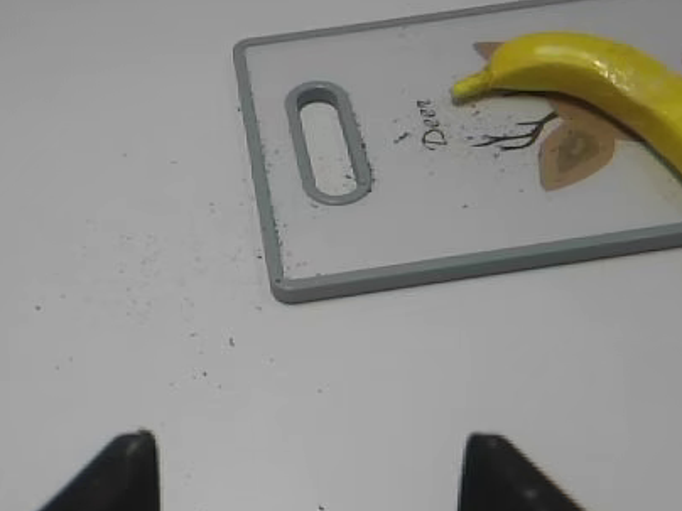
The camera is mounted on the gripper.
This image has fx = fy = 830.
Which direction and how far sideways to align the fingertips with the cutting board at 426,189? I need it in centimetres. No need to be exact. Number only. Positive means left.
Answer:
-7
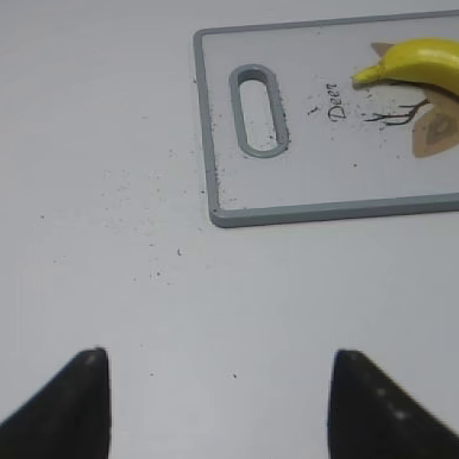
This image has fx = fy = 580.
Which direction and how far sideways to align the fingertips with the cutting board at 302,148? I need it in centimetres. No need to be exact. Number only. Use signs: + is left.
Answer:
-7
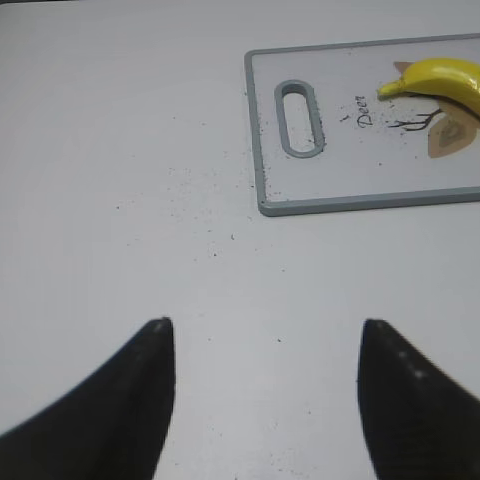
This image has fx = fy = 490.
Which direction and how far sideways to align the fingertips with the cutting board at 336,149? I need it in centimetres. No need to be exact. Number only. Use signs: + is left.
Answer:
-7
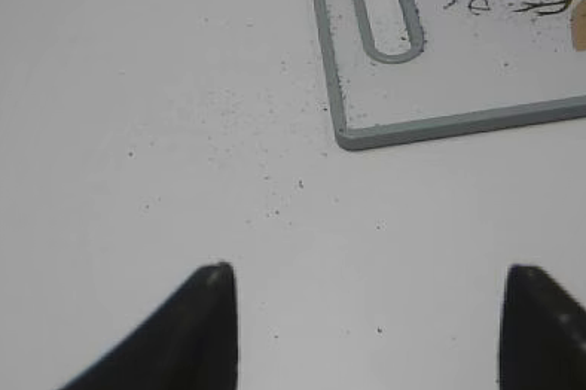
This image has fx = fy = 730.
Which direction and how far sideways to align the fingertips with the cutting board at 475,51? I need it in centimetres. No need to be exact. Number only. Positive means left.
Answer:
-7
